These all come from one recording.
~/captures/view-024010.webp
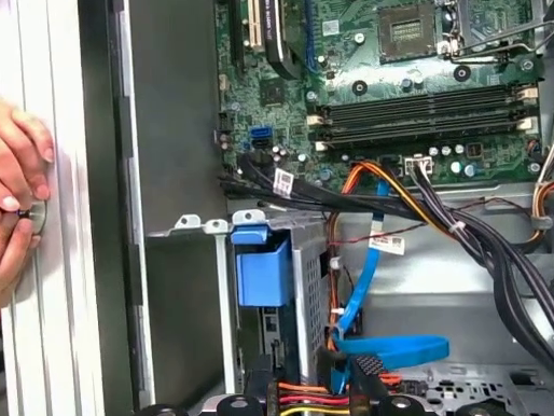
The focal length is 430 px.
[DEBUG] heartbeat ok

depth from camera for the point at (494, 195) 31.2 cm
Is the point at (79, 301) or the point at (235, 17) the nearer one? The point at (235, 17)
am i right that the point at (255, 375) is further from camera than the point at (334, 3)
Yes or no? No
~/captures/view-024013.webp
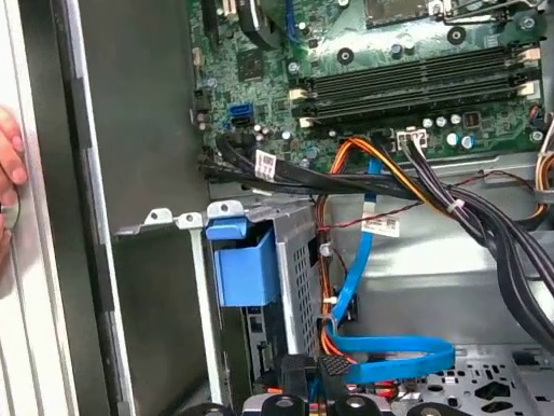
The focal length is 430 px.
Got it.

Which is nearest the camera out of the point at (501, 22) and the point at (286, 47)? The point at (501, 22)
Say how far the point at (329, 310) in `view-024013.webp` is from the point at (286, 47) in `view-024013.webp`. 19.3 cm
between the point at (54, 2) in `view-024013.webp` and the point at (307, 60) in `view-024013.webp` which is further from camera The point at (307, 60) in `view-024013.webp`
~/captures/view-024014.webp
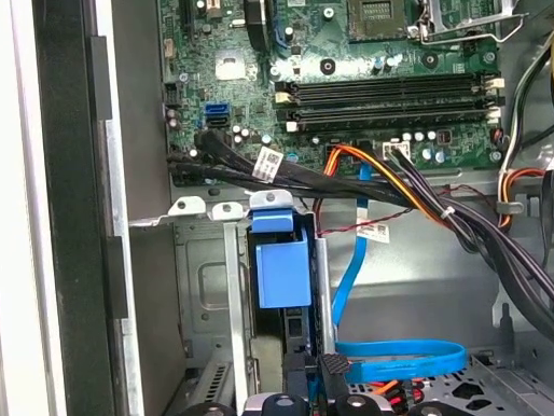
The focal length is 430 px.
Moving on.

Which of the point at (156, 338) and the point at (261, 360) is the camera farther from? The point at (156, 338)
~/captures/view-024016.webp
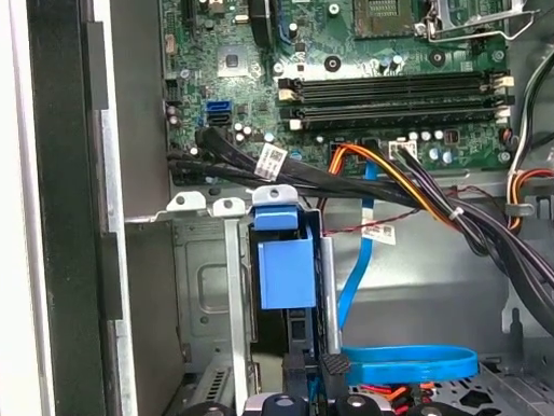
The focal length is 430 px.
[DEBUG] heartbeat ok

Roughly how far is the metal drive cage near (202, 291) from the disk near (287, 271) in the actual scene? 17.1 cm
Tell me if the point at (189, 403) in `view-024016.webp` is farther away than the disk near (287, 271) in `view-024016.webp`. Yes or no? Yes
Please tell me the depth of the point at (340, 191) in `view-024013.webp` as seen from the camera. 26.2 cm
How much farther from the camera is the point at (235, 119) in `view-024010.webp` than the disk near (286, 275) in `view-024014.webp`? 19.3 cm
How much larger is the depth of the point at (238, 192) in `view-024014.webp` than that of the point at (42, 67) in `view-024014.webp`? 16.9 cm
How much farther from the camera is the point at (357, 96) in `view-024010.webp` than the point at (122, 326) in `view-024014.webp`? 17.1 cm
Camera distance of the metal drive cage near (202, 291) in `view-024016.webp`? 32.0 cm
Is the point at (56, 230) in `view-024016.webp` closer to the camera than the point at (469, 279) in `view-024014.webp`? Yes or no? Yes
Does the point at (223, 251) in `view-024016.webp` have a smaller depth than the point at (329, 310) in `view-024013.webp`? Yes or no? No
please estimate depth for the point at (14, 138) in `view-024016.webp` 33.0 cm
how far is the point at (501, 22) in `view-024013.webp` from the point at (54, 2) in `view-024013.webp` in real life 25.7 cm
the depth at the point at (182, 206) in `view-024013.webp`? 30.2 cm
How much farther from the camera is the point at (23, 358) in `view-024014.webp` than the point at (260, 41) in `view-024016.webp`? 6.8 cm
